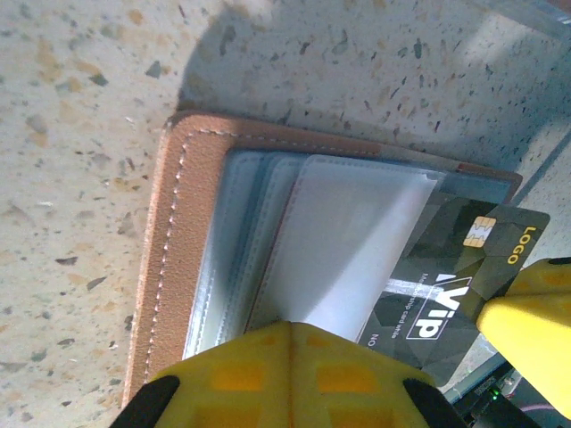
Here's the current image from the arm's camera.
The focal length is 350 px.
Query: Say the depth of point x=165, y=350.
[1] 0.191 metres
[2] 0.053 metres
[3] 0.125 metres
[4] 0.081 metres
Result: 4
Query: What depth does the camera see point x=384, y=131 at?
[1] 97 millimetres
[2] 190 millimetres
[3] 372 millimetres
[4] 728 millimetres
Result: 1
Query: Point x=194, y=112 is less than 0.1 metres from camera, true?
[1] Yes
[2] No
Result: 1
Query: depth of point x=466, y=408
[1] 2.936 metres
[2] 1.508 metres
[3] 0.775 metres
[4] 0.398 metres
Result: 4
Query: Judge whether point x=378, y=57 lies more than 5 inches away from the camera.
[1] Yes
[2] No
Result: 2
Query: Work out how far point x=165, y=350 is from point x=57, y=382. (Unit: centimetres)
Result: 2.2 centimetres
